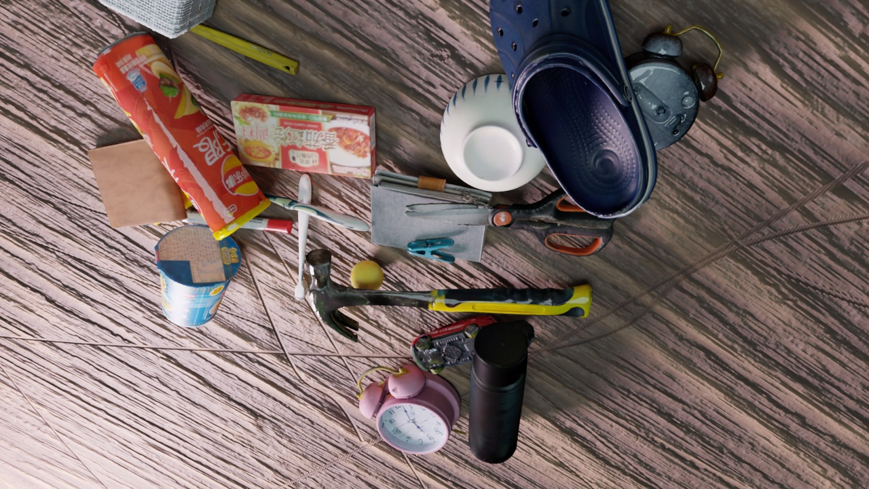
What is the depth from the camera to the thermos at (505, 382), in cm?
76.9
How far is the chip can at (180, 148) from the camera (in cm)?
66.0
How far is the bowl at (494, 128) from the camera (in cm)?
61.2
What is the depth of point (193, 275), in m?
0.74
